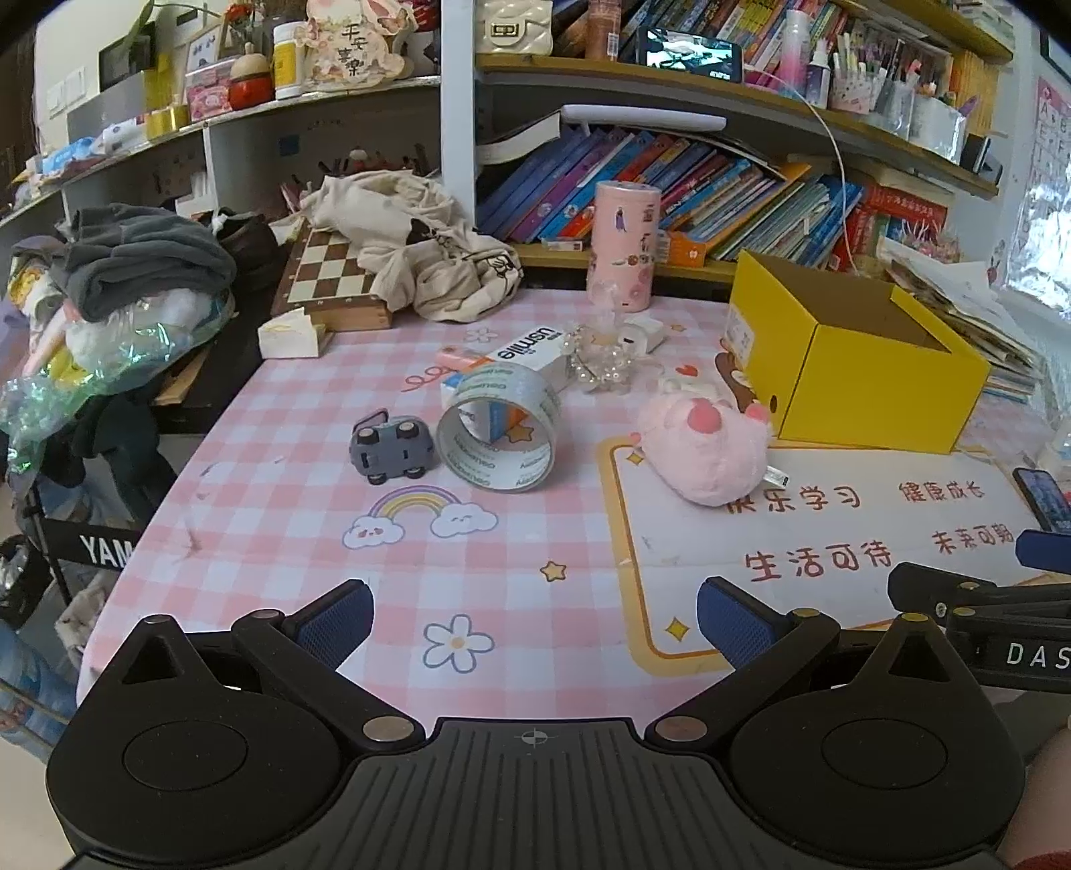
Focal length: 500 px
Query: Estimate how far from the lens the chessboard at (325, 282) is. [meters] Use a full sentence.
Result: From the viewpoint of this photo, the chessboard at (325, 282) is 0.532 meters away.
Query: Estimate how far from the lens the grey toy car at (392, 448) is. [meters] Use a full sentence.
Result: From the viewpoint of this photo, the grey toy car at (392, 448) is 0.349 meters away.
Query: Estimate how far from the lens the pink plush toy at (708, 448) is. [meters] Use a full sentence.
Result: From the viewpoint of this photo, the pink plush toy at (708, 448) is 0.306 meters away.
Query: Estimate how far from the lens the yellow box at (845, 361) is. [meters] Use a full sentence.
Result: From the viewpoint of this photo, the yellow box at (845, 361) is 0.364 meters away.
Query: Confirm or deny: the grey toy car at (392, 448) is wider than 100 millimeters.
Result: No.
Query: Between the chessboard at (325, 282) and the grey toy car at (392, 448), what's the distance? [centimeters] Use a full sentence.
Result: Going straight from the chessboard at (325, 282) to the grey toy car at (392, 448) covers 31.2 centimeters.
